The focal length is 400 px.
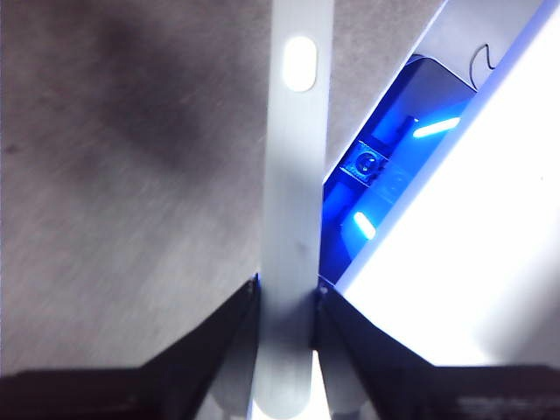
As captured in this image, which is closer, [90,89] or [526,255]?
[90,89]

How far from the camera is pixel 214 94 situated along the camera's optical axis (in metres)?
0.216

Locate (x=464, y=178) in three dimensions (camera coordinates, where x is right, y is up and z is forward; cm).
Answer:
(10.3, 1.9, 23.3)

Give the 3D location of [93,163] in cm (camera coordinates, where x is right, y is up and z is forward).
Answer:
(-10.6, 2.6, 21.9)

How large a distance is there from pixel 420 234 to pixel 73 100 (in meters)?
0.208

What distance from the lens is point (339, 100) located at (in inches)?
8.71

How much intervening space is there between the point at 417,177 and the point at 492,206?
0.046 metres

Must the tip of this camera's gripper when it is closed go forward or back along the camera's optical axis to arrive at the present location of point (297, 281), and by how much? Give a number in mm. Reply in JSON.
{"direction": "back", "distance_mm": 19}

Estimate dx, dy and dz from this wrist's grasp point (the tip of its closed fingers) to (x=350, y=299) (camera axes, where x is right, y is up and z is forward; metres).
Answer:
(0.039, -0.027, 0.110)

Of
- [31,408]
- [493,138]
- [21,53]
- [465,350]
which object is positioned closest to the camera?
[31,408]

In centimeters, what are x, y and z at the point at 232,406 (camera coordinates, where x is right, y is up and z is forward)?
(-1.3, -4.6, 9.4)

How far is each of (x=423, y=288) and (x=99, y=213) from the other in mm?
195

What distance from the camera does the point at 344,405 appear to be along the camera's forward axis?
0.092 m

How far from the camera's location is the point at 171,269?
0.764 ft

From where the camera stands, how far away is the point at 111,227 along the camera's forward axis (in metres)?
0.226

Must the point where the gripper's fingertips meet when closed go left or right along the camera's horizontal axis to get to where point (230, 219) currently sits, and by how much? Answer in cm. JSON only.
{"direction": "left", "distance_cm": 3.2}

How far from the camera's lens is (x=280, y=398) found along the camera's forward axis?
11.5 centimetres

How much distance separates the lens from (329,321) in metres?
0.102

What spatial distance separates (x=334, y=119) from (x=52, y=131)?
0.153m

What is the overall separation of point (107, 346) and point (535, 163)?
0.276 metres

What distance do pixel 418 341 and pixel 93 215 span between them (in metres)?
0.209

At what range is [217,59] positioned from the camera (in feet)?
0.699

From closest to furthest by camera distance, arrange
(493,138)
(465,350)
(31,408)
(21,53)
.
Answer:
(31,408) → (21,53) → (493,138) → (465,350)

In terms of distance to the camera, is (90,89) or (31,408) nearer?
(31,408)

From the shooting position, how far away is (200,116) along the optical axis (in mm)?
218

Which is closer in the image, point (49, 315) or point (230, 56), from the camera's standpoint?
point (230, 56)

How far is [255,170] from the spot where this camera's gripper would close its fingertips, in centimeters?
10.7
